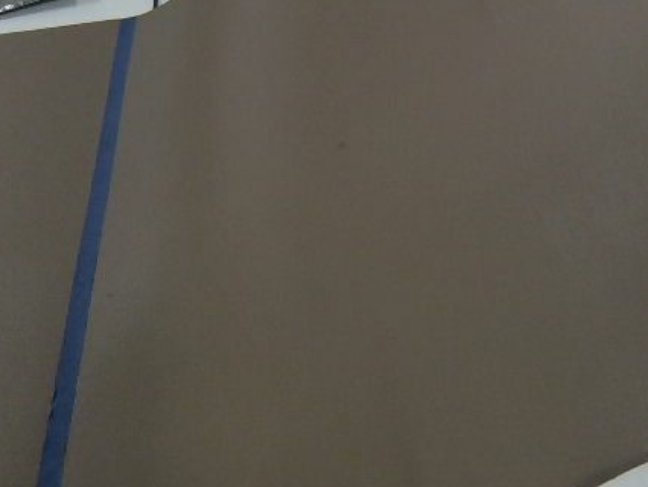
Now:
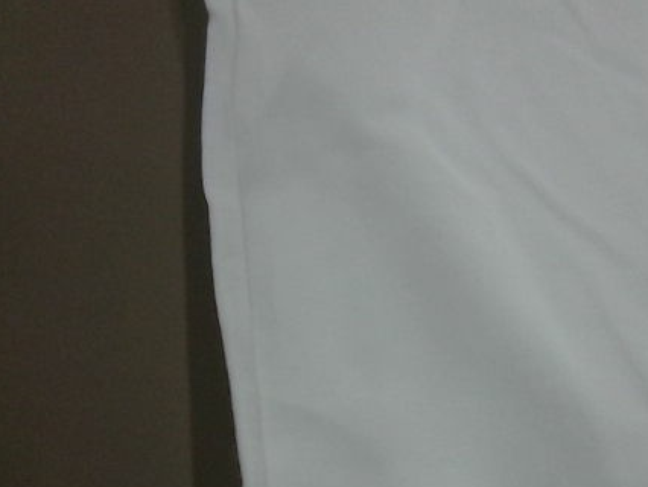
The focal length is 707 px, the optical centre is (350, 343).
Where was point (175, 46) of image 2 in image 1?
out of view
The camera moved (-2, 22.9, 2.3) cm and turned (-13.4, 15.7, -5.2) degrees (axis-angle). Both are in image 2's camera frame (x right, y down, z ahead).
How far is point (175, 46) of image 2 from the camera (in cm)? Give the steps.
Same point in image 1: out of view, so can't triangulate
Depth by eye: about 19.1 cm
